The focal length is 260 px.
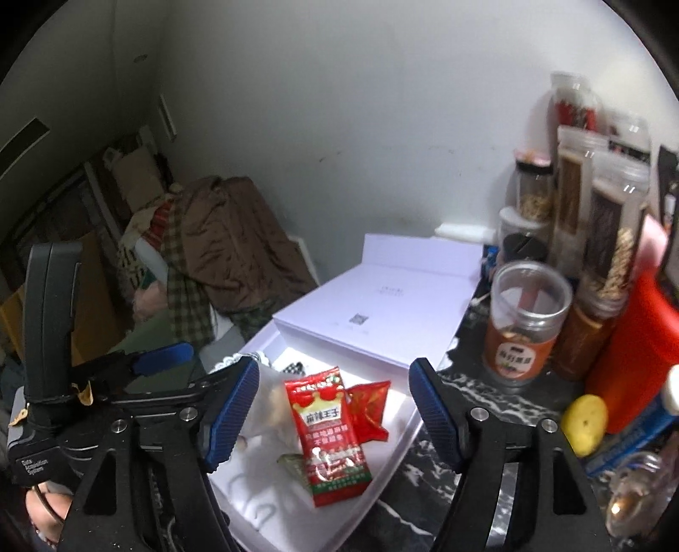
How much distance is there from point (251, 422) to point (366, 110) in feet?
1.746

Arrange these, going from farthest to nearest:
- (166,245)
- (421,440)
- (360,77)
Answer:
(166,245) → (360,77) → (421,440)

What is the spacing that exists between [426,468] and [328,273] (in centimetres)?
76.3

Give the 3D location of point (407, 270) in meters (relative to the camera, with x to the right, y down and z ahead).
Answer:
(0.123, -0.034, 0.432)

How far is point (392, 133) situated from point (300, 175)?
1.147 feet

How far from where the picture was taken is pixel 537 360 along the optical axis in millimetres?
193

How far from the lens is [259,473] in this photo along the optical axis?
224mm

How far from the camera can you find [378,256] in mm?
474

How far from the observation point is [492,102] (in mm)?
249

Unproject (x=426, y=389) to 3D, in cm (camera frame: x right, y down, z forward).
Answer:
(3.7, 4.0, 9.5)

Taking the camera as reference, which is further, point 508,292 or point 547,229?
point 547,229

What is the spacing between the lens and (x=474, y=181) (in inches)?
14.08

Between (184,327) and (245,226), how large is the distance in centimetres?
37.3

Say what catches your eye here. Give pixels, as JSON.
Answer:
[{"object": "box", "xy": [398, 428]}, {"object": "yellow lemon", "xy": [585, 424]}, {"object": "red container", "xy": [637, 344]}]

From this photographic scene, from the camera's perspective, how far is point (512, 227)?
284mm

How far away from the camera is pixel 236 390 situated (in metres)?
0.090

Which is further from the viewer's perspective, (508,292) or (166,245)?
(166,245)

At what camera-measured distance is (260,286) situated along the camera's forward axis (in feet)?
2.695
